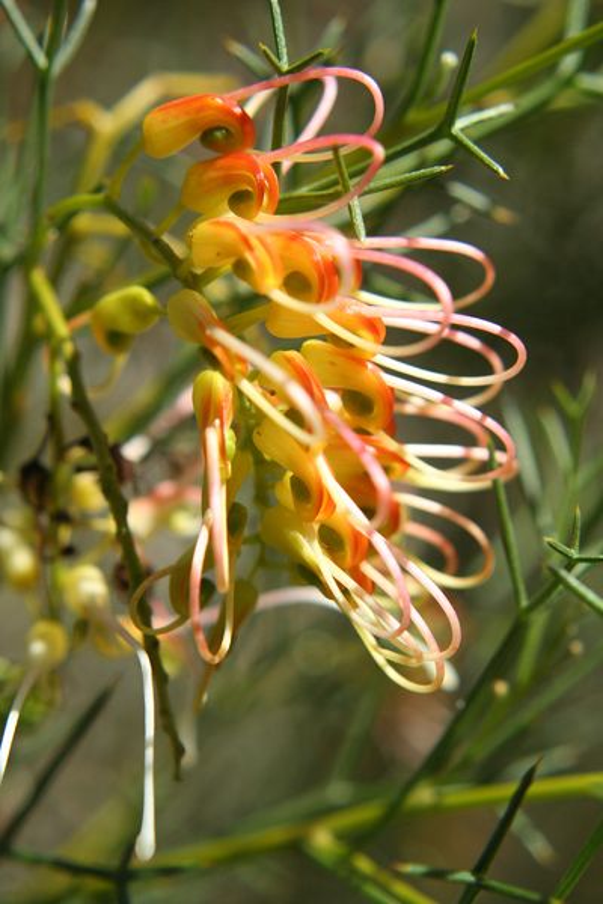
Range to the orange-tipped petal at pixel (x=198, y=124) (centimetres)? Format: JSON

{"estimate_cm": 17.2}

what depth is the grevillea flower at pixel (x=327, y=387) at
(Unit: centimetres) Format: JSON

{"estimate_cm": 17.1}

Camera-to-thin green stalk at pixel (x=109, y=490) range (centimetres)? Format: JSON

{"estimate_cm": 17.0}

